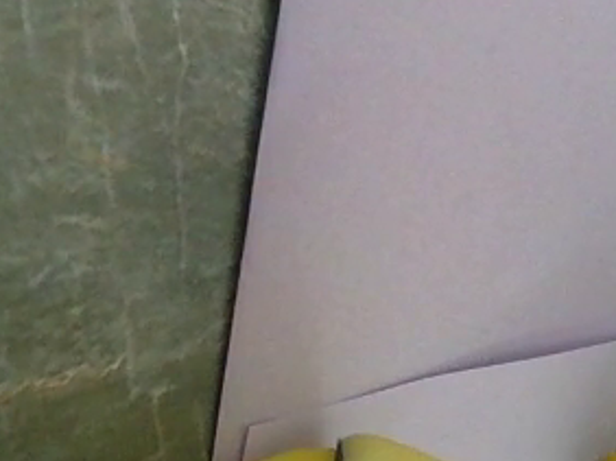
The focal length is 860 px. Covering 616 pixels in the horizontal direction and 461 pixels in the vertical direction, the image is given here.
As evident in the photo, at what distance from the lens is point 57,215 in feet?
0.231

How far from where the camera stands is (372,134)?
3.75 inches

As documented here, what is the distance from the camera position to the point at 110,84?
0.233 feet

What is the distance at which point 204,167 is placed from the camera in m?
0.080

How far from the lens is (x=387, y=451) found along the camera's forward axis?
0.289ft

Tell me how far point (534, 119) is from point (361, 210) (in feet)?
0.117

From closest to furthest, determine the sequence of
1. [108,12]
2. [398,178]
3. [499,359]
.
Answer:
[108,12]
[398,178]
[499,359]

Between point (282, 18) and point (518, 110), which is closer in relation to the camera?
point (282, 18)

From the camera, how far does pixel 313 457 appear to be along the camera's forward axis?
0.087 meters

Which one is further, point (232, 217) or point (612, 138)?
point (612, 138)

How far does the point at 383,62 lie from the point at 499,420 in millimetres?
60

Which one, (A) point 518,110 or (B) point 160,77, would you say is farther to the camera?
(A) point 518,110

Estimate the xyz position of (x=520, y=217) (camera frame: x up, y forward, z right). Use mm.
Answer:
(2, 120, 30)

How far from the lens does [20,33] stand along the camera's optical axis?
65 millimetres

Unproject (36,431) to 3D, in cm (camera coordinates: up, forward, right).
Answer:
(-1.7, 7.4, -2.3)

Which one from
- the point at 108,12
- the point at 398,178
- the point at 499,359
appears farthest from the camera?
the point at 499,359

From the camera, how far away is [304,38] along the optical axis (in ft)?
0.280

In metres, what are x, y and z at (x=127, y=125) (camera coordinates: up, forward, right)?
(0.009, 0.073, -0.015)

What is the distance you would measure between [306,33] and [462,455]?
0.215ft

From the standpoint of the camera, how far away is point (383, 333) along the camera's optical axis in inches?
4.08

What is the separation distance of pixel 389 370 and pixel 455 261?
0.017 m
